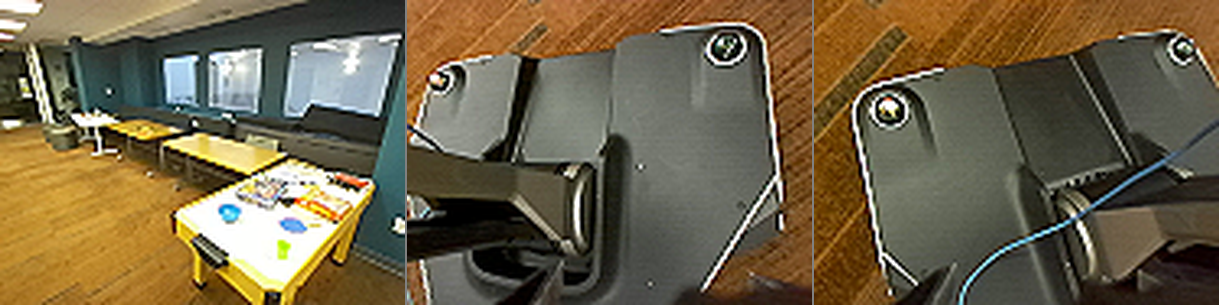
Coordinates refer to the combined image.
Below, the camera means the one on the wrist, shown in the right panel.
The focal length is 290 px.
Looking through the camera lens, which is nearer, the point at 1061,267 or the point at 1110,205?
the point at 1110,205

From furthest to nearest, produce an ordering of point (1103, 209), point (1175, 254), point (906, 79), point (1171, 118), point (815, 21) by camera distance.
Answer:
1. point (815, 21)
2. point (1171, 118)
3. point (906, 79)
4. point (1103, 209)
5. point (1175, 254)

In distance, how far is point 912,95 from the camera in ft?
1.449

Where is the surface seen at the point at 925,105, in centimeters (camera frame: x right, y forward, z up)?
(-13.9, 44.3, 7.2)

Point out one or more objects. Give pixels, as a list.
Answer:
- blue cable (1113,192)

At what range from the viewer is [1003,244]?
0.401 meters

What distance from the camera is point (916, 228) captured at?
388mm

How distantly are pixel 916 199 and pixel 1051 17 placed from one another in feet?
2.342

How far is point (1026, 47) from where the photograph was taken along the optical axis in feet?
2.693

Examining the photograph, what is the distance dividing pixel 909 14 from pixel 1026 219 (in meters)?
0.648

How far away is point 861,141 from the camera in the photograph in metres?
0.403

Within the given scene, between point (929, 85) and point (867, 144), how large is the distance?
0.422 feet

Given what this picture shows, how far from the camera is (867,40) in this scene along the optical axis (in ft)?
2.355

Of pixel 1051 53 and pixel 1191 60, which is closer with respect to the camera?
pixel 1191 60

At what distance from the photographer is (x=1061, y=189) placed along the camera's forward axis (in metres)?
0.397

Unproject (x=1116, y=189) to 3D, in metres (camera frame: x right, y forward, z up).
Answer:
(0.114, 0.343, -0.043)

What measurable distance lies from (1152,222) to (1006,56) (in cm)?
64.4

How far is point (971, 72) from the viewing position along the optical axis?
47.4cm
